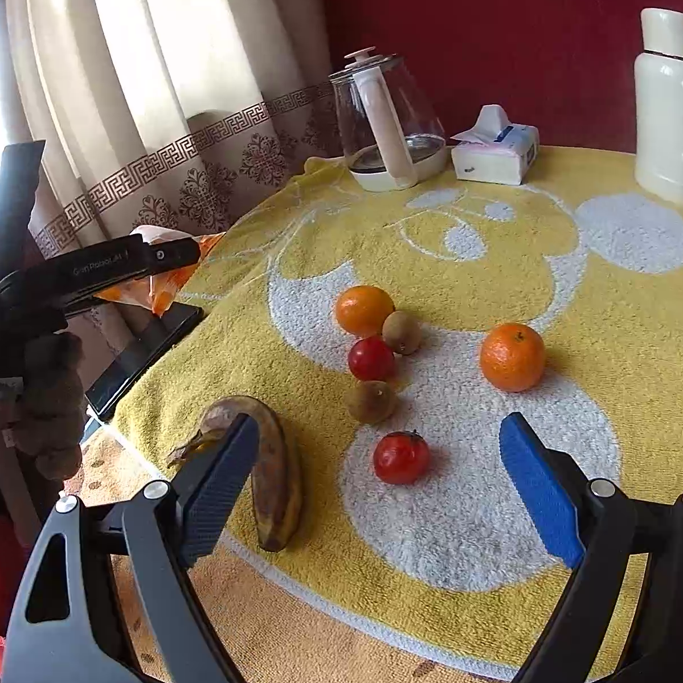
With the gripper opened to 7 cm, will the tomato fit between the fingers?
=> Yes.
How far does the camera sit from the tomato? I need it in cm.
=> 16.3
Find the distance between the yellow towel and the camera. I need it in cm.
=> 20.1
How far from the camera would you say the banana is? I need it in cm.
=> 17.0
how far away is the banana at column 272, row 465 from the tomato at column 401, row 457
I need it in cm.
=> 6.8
